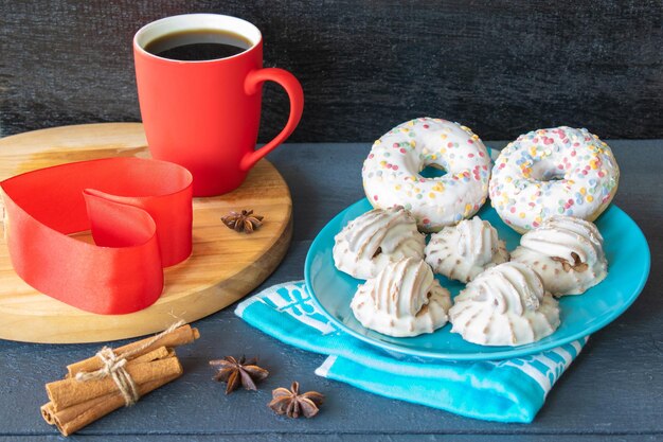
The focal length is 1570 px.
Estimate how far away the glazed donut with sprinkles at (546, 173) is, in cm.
96.9
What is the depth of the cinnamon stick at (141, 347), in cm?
89.6
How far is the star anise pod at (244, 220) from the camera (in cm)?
99.9
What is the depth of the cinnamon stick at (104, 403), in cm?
86.0
